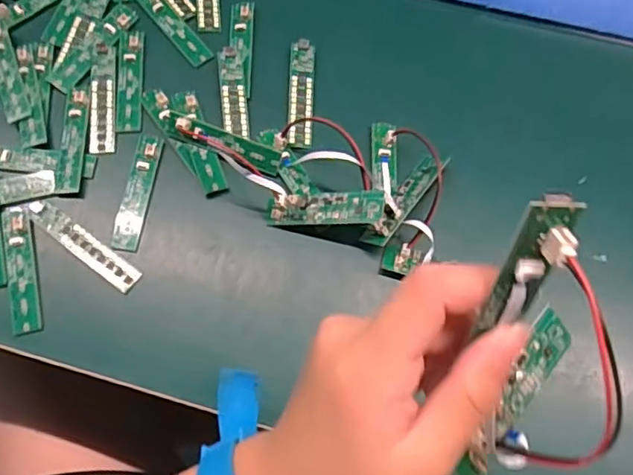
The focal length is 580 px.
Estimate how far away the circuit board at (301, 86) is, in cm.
42.0
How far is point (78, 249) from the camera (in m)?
0.38
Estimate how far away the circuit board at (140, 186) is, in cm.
39.4
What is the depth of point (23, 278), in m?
0.37
